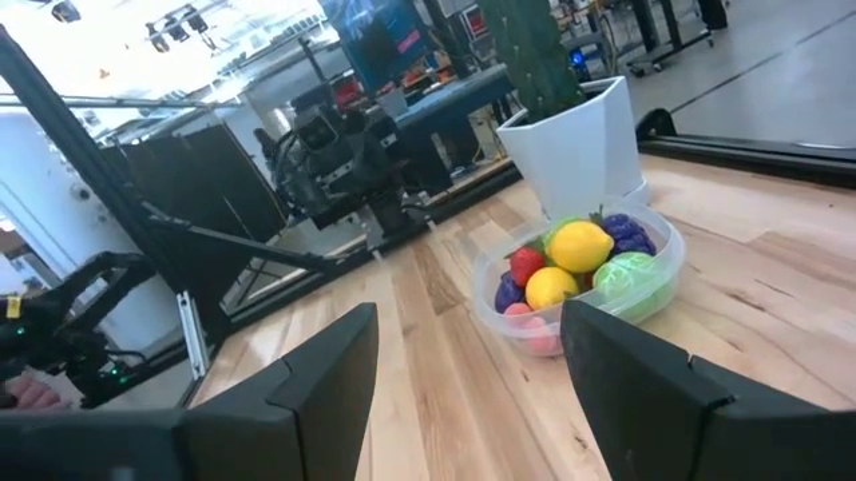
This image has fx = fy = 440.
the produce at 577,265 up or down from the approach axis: down
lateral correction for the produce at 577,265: right
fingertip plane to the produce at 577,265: 0.230 meters
